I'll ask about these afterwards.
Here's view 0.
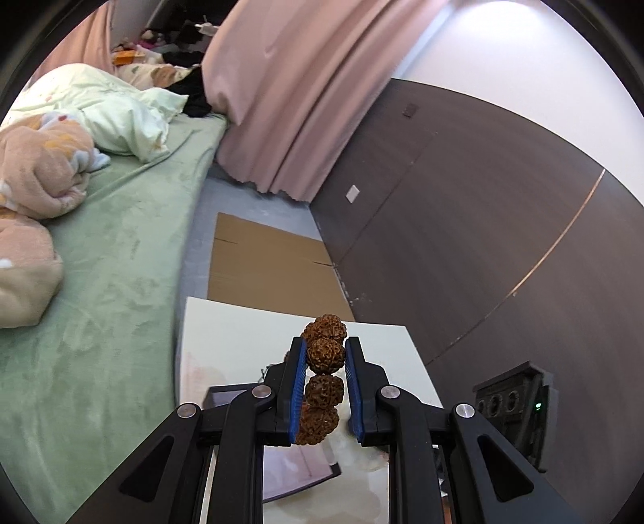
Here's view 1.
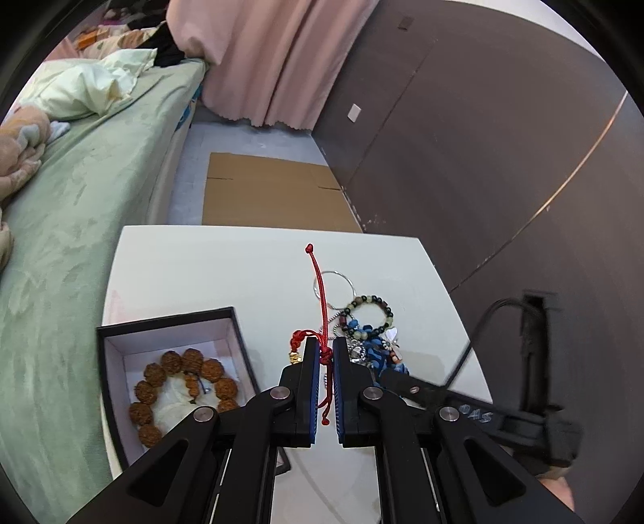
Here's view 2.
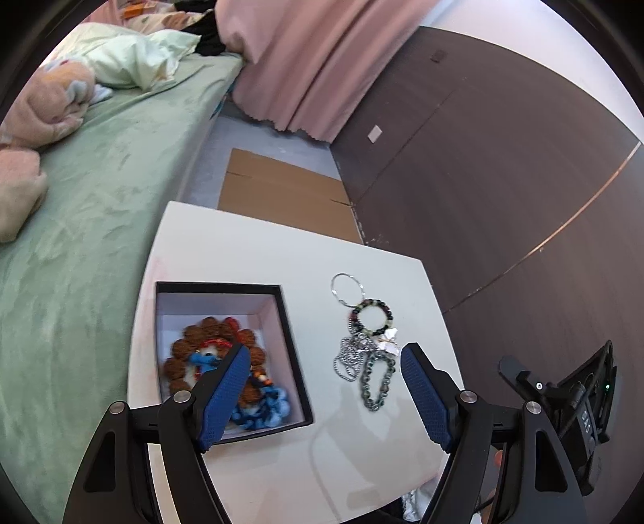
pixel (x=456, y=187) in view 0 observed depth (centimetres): 81.5
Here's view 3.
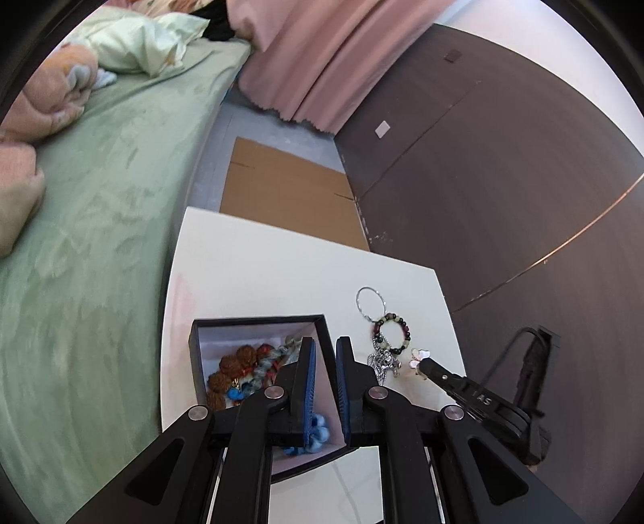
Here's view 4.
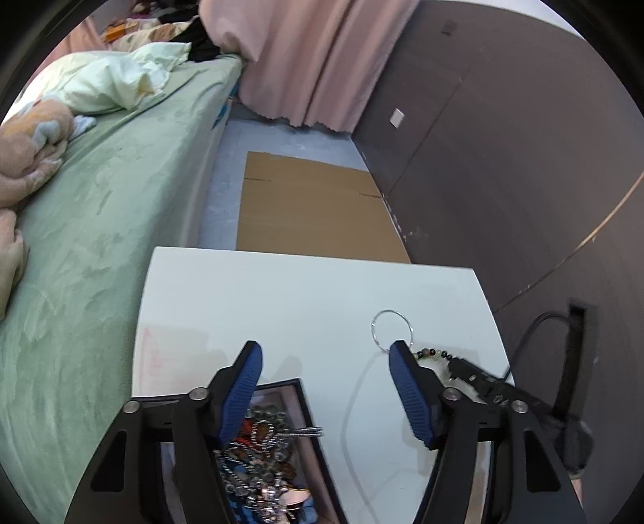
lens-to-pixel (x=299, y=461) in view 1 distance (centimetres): 16.3
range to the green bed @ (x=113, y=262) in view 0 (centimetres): 26.0
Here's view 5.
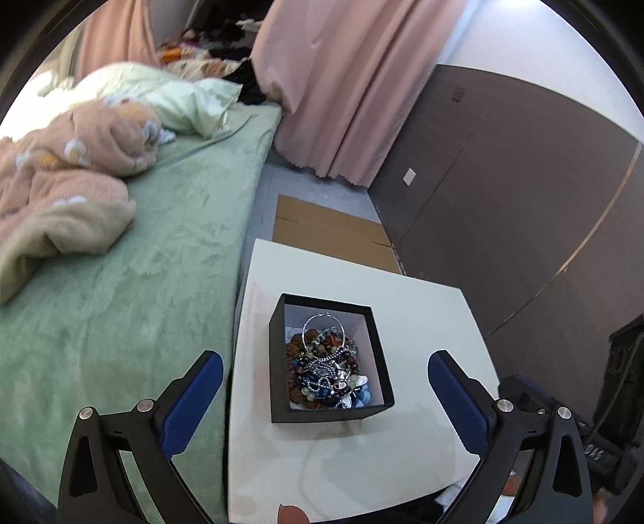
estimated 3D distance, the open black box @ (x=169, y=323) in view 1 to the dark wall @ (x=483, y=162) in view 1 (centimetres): 79.6
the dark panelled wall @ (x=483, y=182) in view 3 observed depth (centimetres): 67.1
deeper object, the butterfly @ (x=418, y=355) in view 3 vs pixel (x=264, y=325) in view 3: butterfly @ (x=418, y=355) in view 3
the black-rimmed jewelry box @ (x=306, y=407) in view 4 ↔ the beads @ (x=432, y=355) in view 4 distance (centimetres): 16.6
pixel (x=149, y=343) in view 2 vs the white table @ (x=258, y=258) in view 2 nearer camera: pixel (x=149, y=343) in view 2
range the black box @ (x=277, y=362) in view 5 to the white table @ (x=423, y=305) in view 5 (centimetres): 29.6
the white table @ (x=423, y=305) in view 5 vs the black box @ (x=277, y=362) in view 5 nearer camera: black box
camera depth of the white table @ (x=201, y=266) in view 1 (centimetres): 22.8
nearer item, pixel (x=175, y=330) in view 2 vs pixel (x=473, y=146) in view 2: pixel (x=175, y=330) in view 2
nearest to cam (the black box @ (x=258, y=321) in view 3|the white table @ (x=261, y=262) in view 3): black box
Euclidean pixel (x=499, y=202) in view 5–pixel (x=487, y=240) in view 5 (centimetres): 15.8
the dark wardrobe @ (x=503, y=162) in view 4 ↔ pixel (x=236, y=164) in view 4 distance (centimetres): 106.6
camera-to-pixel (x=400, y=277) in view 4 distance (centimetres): 29.0
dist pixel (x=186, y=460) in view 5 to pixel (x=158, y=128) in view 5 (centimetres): 56.6
